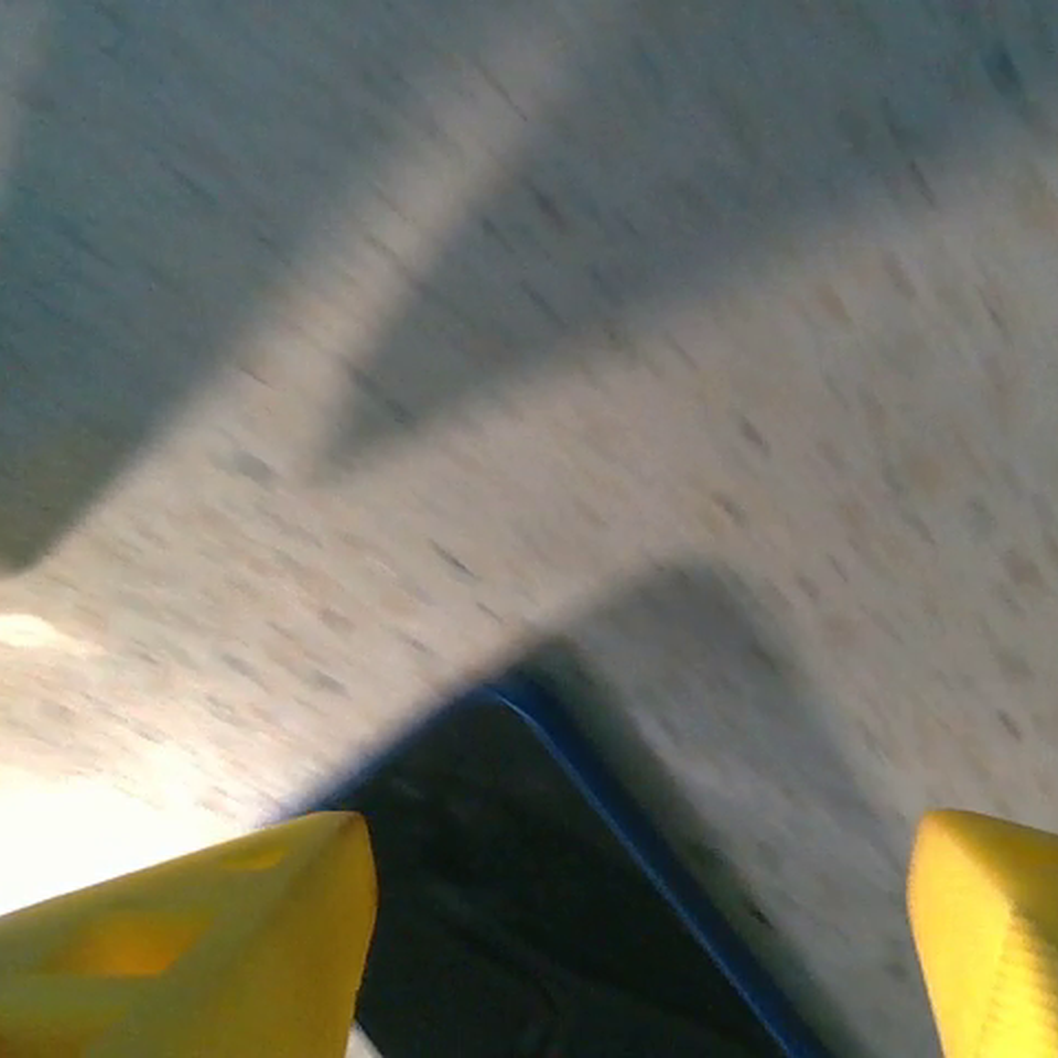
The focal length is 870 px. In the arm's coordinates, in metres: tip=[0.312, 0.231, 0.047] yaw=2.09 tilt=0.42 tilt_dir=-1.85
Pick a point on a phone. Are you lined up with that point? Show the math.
Phone: at (543, 931)
Going straight down, the gripper lands at: (714, 727)
Gap right in the picture ≈ -0.028 m
Gap up in the picture ≈ -0.037 m
Picture right, in the arm's axes = (cos(yaw), sin(yaw)) = (cos(2.09), sin(2.09)) = (-0.496, 0.868)
Picture up, in the arm's axes = (-sin(yaw), cos(yaw)) = (-0.868, -0.496)
Move = gap right * picture right + gap up * picture up = -0.028 * (-0.496, 0.868) + (-0.037) * (-0.868, -0.496) = (0.046, -0.006) m
Goal = tip + move = (0.312, 0.231) + (0.046, -0.006) = (0.358, 0.225) m
Length of the move = sqrt(0.046^2 + (-0.006)^2) = 0.046 m
Lined up (within 0.02 m)? 0.046 >= 0.02, so no
